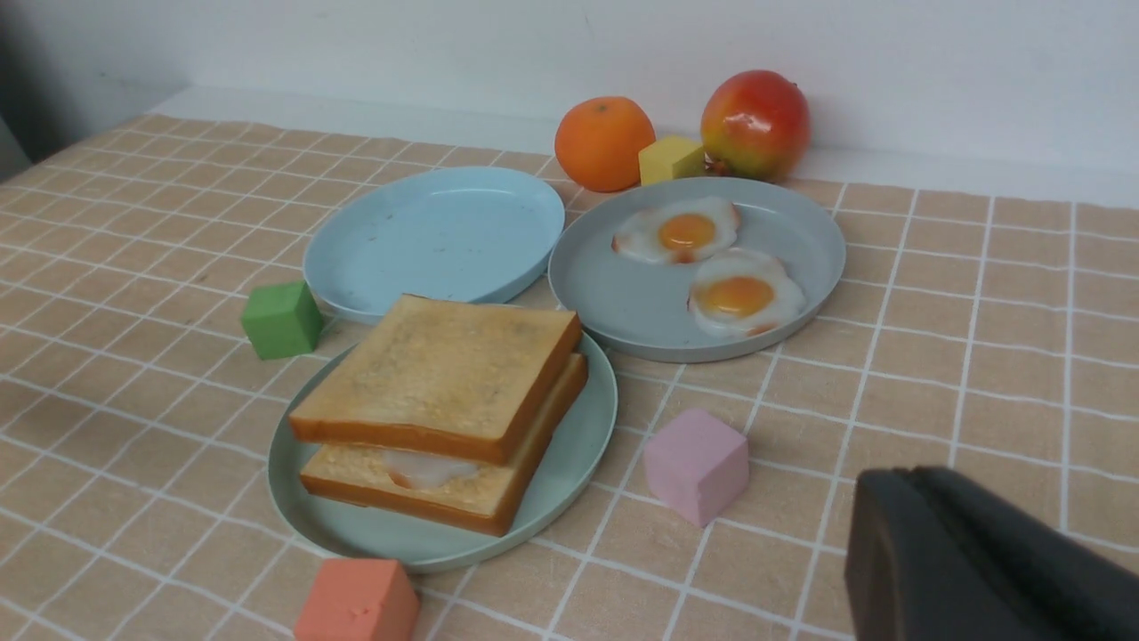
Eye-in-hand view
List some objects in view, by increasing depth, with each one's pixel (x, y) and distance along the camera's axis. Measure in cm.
- red cube: [348, 599]; 33.3 cm
- pink cube: [697, 464]; 36.2 cm
- toast bread slice: [488, 501]; 38.3 cm
- fried egg: [406, 469]; 40.0 cm
- toast bread slice: [448, 378]; 41.3 cm
- green plate: [579, 442]; 42.4 cm
- fried egg: [737, 292]; 49.3 cm
- green cube: [281, 320]; 50.3 cm
- gray plate: [632, 308]; 50.5 cm
- fried egg: [690, 231]; 54.8 cm
- red apple: [755, 125]; 55.3 cm
- yellow cube: [674, 157]; 58.1 cm
- orange fruit: [599, 141]; 59.2 cm
- light blue plate: [459, 234]; 60.1 cm

